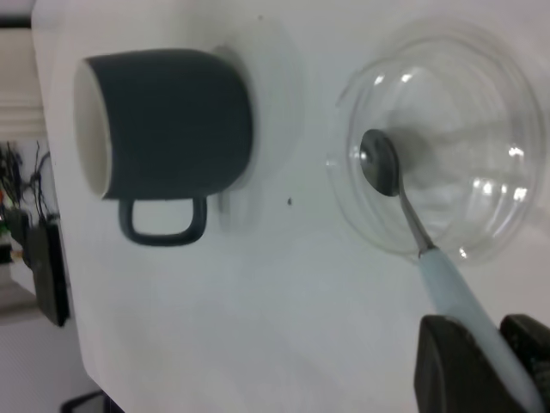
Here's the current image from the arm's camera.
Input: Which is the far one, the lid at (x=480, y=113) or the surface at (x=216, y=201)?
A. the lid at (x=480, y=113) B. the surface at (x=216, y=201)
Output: B
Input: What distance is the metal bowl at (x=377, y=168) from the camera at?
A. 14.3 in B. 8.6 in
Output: B
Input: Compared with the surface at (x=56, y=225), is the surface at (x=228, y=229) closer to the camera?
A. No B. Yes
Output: B
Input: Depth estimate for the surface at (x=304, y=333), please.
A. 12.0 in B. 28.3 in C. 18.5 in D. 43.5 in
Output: A
